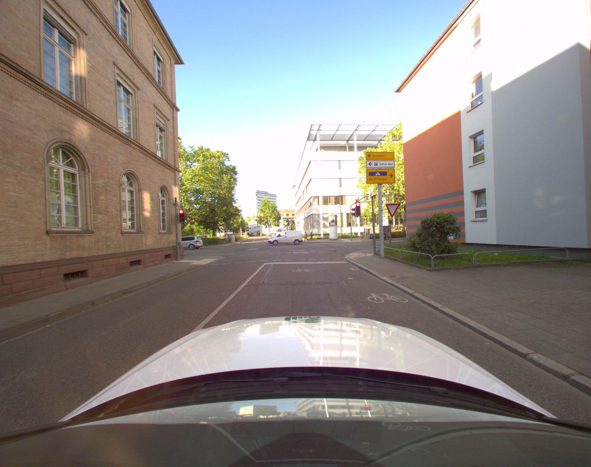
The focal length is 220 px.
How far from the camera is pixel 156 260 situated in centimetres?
1193

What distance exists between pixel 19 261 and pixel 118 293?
2282 millimetres

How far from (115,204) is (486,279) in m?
13.2

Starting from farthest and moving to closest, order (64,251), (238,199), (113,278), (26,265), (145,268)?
(238,199), (145,268), (113,278), (64,251), (26,265)

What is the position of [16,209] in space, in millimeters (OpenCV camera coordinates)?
(-7190, -572, 5619)

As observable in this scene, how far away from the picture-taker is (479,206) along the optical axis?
1136 centimetres

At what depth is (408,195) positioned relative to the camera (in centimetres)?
1672

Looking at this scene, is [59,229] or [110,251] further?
[110,251]

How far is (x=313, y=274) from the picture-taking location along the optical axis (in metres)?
8.12

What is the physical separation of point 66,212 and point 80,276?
212 cm

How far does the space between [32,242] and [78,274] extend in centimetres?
195

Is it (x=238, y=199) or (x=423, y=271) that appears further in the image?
(x=238, y=199)

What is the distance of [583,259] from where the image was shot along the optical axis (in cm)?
742

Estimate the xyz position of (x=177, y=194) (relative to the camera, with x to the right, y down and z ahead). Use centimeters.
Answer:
(-812, -249, 1463)

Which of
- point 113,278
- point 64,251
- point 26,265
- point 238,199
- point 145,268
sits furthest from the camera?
point 238,199

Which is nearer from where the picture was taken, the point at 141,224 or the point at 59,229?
the point at 59,229

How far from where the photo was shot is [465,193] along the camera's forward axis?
11682mm

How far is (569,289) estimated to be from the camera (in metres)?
4.70

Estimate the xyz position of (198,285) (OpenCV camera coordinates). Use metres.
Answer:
(-3.33, 1.72, 7.28)

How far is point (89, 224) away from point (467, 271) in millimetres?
12852

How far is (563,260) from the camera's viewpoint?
7427mm

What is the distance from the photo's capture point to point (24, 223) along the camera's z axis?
18.8ft

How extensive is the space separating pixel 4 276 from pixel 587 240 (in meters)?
16.5
